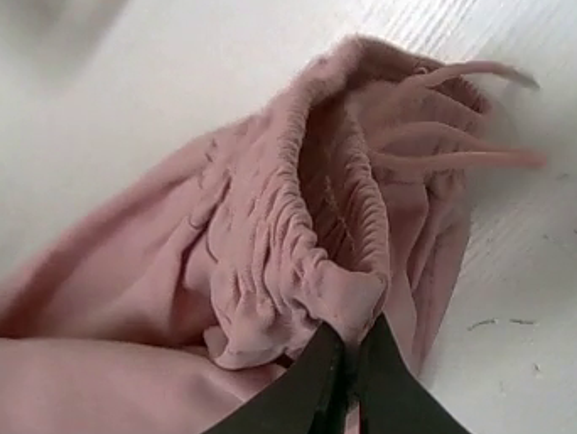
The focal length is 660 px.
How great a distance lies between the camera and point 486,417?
34.6cm

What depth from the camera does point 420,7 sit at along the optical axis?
32.2 cm

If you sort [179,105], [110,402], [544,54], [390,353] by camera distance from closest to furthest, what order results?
1. [390,353]
2. [110,402]
3. [544,54]
4. [179,105]

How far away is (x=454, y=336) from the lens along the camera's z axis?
13.61 inches

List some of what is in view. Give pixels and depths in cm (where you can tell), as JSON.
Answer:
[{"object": "gathered waistband", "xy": [294, 235], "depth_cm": 15.4}, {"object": "drawstring cords", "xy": [468, 115]}]

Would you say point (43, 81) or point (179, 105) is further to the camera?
point (43, 81)

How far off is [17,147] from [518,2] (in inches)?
12.95

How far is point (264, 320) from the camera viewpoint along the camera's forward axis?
0.541ft

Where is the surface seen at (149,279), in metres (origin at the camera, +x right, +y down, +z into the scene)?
(-0.044, 0.020, 0.219)

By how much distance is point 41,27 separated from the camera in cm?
43.2

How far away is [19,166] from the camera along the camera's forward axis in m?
0.47

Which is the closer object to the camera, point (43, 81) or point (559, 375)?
point (559, 375)

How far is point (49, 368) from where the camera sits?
25.7cm

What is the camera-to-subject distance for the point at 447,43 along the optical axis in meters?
0.32

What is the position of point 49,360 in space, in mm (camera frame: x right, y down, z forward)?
(-87, 54, 256)

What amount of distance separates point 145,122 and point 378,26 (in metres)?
0.15

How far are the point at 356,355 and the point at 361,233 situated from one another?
50 mm

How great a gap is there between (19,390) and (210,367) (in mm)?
101
